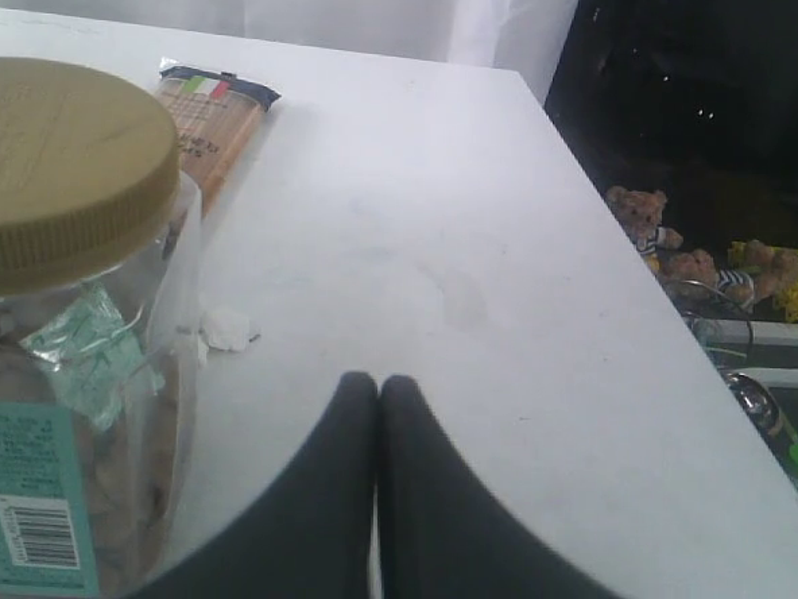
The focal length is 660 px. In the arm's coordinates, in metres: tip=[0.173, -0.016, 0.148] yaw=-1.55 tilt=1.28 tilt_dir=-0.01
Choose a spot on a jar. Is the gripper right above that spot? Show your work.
Jar: at (74, 208)
Spot straight below the gripper: below the picture
Error right in the picture ≈ -0.069 m
Error up in the picture ≈ 0.049 m
Picture right, in the arm's axes = (cos(yaw), sin(yaw)) = (cos(-1.55), sin(-1.55)) = (0.021, -1.000)
Picture up, in the arm's axes = (-sin(yaw), cos(yaw)) = (1.000, 0.021)
Move = error right * picture right + error up * picture up = -0.069 * (0.021, -1.000) + 0.049 * (1.000, 0.021) = (0.048, 0.070) m
Goal = tip + move = (0.173, -0.016) + (0.048, 0.070) = (0.221, 0.054) m
Distance to move = sqrt(0.048^2 + 0.070^2) = 0.085 m
Lined up (within 0.02 m)? 0.085 >= 0.02, so no
